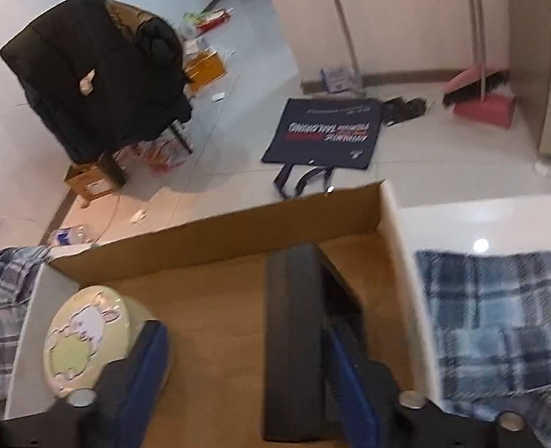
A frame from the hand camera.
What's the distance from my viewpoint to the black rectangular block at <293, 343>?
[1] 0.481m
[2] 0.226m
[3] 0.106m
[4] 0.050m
[3] 0.106m
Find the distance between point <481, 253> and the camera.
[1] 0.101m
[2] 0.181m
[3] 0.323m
[2] 0.181m
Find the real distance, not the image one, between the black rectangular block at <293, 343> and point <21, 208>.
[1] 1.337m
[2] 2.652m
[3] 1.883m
[3] 1.883m
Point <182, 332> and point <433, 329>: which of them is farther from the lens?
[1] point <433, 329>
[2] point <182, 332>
[2] point <182, 332>
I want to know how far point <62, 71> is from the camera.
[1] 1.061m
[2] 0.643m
[1] 1.061m
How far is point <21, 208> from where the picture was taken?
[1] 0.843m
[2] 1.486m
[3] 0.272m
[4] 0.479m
[2] 1.486m
